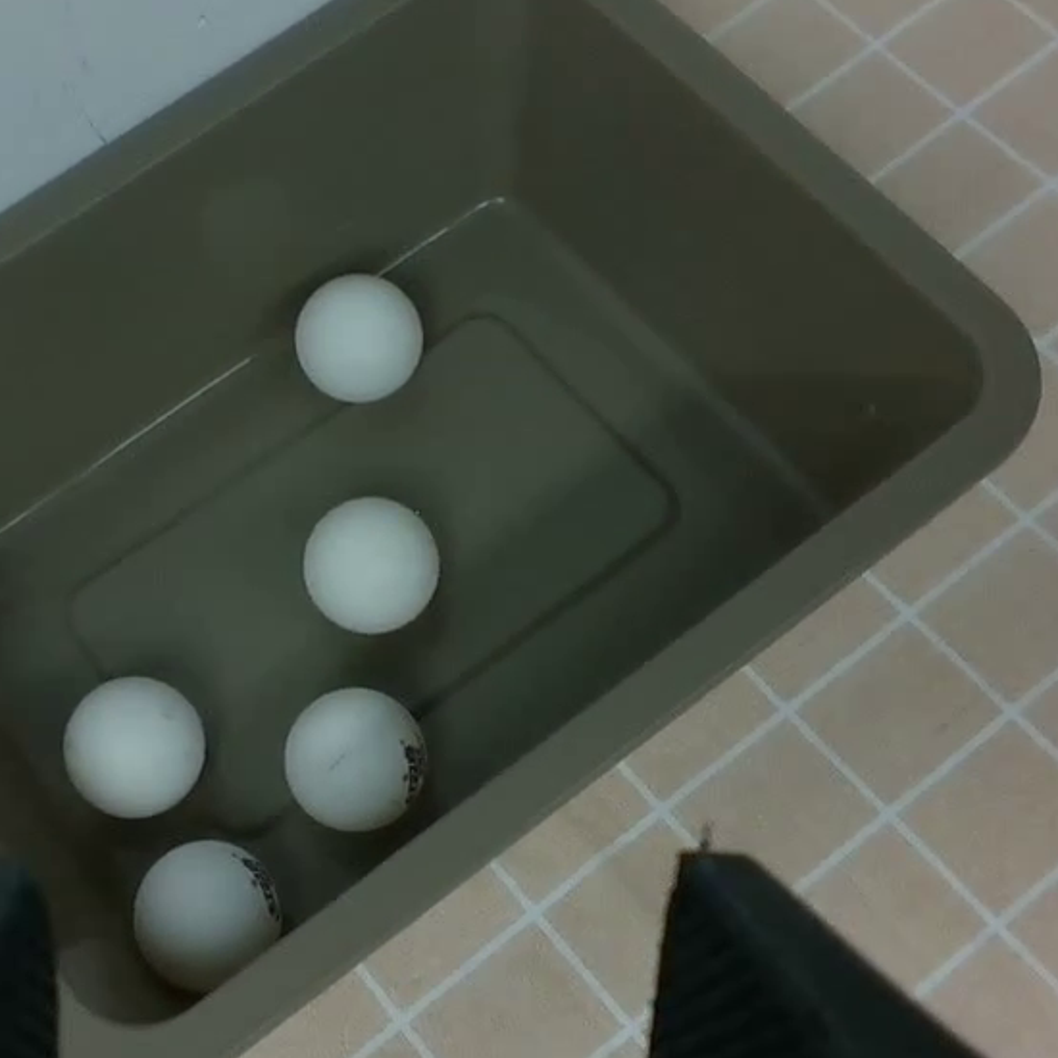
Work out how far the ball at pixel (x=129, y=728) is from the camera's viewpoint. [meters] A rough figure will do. Depth: 0.48 m.
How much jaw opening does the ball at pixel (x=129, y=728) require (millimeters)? My estimate is 39 mm.
